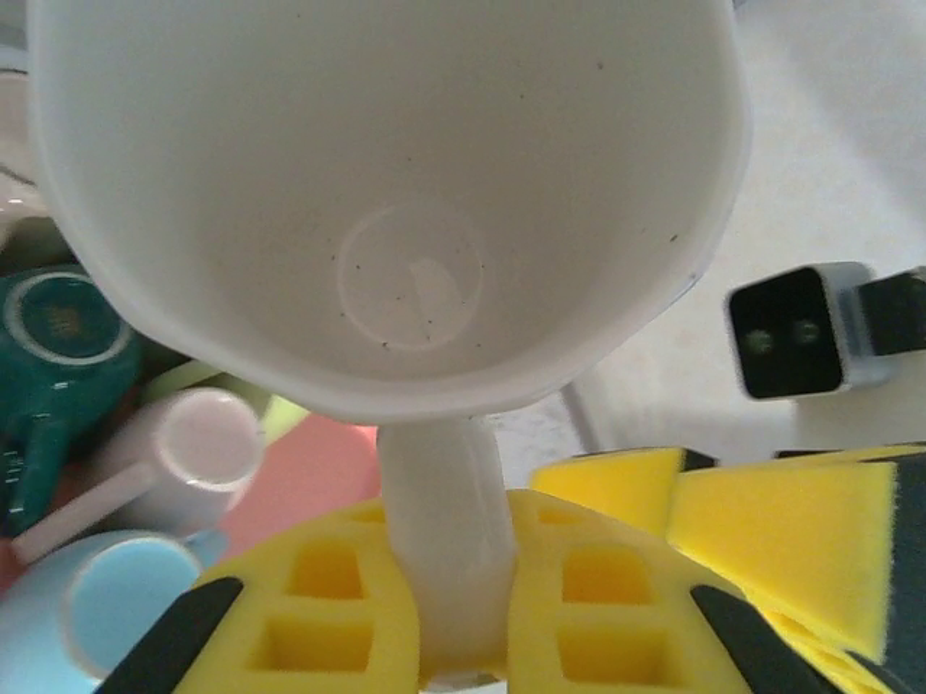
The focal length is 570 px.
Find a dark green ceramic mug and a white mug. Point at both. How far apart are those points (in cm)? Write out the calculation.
Dark green ceramic mug: at (68, 350), depth ≈ 24.6 cm
White mug: at (184, 459), depth ≈ 27.0 cm
Difference across the image ≈ 6.6 cm
Depth difference = 27.0 - 24.6 = 2.4 cm
Distance = √(difference across the image² + depth difference²) = √(6.6² + 2.4²) = 7.0 cm
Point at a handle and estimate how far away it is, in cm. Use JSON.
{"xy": [449, 513], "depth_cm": 7.0}
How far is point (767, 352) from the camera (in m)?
0.198
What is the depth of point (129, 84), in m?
0.078
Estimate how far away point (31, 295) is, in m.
0.245
